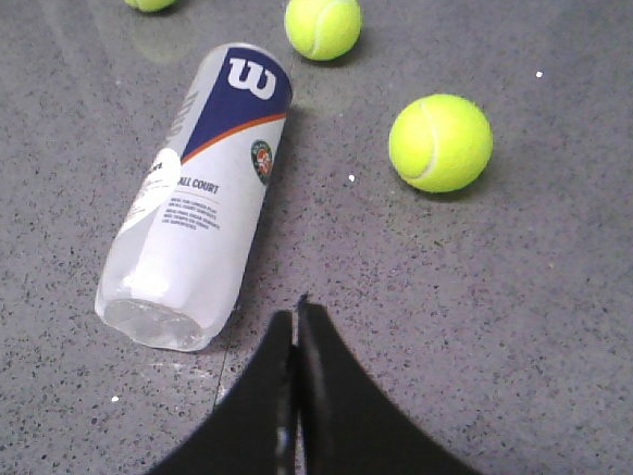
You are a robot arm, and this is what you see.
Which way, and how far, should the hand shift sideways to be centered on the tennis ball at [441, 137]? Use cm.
Right: 9.0 cm

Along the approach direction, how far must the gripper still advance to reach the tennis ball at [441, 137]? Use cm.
~23.2 cm

